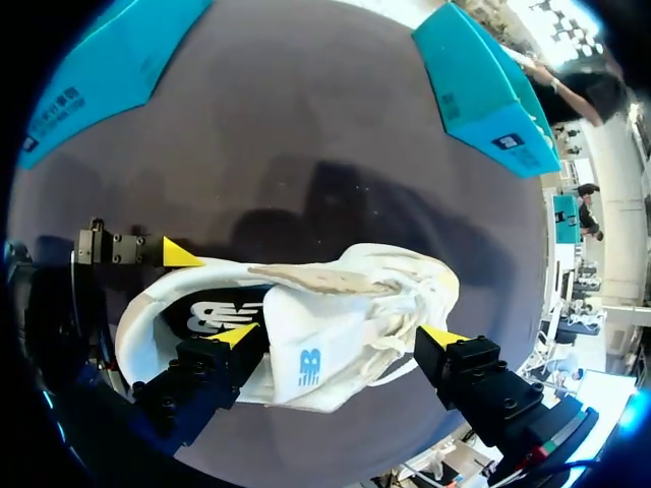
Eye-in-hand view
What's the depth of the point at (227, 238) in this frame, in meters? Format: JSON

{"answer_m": 0.169}

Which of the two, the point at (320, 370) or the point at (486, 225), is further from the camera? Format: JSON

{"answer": "point at (486, 225)"}

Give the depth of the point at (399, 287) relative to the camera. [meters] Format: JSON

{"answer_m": 0.122}

